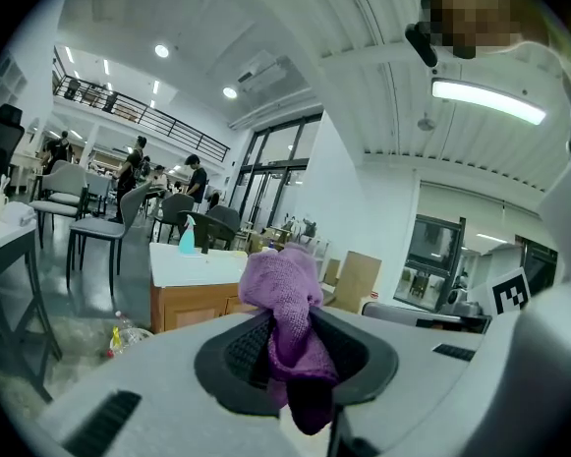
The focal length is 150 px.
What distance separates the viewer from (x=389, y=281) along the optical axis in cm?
203.1

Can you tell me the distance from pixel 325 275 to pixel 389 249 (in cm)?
121.7

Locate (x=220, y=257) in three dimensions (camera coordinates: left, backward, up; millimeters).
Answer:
(392, -850, -176)

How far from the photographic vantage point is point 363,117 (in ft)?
5.566

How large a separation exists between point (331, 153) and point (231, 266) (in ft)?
10.548

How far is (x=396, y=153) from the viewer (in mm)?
2126

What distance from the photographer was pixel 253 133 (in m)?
5.437

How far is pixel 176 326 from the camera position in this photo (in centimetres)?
45.0

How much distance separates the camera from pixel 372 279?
7.109 feet

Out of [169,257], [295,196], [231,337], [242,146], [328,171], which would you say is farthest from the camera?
[242,146]

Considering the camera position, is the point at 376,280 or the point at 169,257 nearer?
the point at 169,257

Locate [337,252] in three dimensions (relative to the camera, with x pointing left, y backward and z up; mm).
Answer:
(-970, -2650, -439)

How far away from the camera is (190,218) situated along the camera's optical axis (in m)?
0.735

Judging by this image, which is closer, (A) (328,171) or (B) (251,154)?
(A) (328,171)

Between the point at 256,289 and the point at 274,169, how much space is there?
4.719 metres

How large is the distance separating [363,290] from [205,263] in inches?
96.46

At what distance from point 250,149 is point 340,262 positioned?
17.296 feet

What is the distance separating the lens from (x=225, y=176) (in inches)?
214.41

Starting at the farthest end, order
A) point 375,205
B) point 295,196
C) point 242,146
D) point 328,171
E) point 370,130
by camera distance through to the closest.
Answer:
point 242,146
point 295,196
point 328,171
point 375,205
point 370,130

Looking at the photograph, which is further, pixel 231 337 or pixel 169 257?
pixel 169 257

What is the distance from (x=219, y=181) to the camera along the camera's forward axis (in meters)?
5.568

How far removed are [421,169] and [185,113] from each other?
22.739 ft

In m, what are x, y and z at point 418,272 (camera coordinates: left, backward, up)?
(-2.227, -1.919, -0.734)
